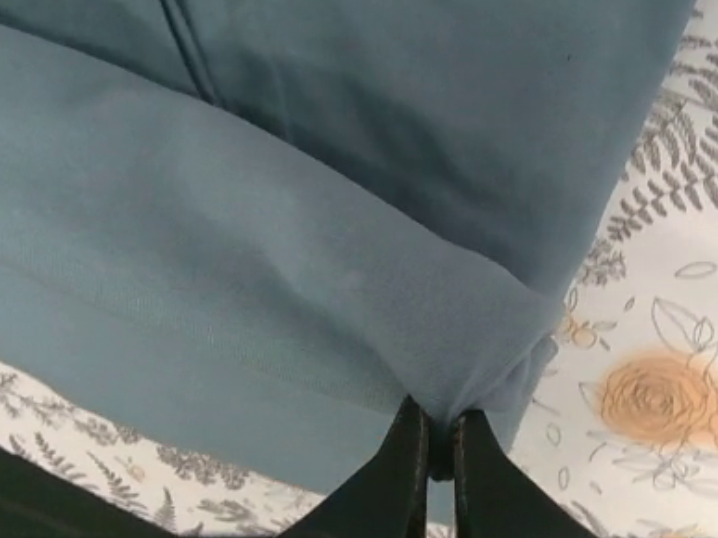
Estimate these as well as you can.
<question>what is distance of the spot at (581, 381) to the camera
No need to be exact. Tell me briefly.</question>
<answer>Looks like 258 millimetres.</answer>
<question>Would you say the spot at (589, 271) or the spot at (626, 88) is farther from the camera? Answer in a sentence.</question>
<answer>The spot at (589, 271) sits farther back.</answer>
<question>i need the depth for the spot at (160, 123)
No need to be exact. Answer in a sentence.</question>
<answer>It's roughly 213 millimetres from the lens.</answer>
<question>Please estimate how far the spot at (242, 91) lies from the spot at (581, 381). No need to be exact. Tell me briefly.</question>
<answer>roughly 153 millimetres</answer>
<question>Give me the range from the camera to the spot at (242, 91). No need to be exact. Tell me briefly.</question>
<answer>Looks like 234 millimetres.</answer>
